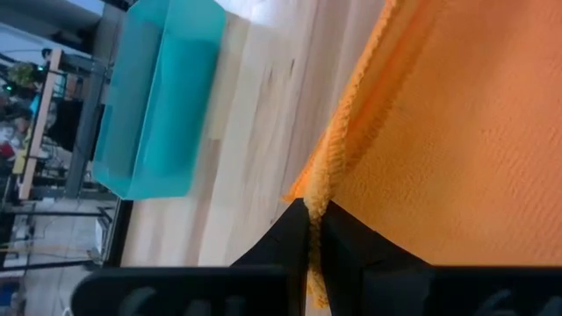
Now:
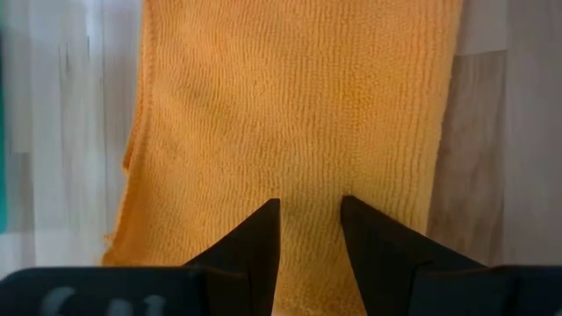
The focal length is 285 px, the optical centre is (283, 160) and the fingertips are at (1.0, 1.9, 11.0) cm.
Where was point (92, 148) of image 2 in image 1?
[278, 141]
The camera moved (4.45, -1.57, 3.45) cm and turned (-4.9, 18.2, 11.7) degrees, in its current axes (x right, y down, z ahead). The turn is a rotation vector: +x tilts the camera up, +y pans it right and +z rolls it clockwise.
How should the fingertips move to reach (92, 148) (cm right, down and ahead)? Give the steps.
Same point in image 1: (278, 141)
Lens distortion: small
With the camera's turn undone = (278, 141) rotated by (4.9, -18.2, -11.7) degrees = (177, 126)
Shift in x = 177 − 92 = 85 px
Pixels from centre = 177 − 283 = -106 px
Depth = (focal length × move right − pixels from centre × move ahead) / shift = (285 × 4.45 − (-106) × 3.45) / 85 = (1268.25 − (-365.7)) / 85 = 1633.95 / 85 = 19.2 cm
Right of the camera ≈ -13.0 cm
Down from the camera ≈ -0.8 cm
Offset = (right, down, depth) − fingertips = (-13.0, -0.8, 19.2) − (1.0, 1.9, 11.0) = (-14.0, -2.7, 8.2) cm
If I closed now, would that point be between the fingertips? no
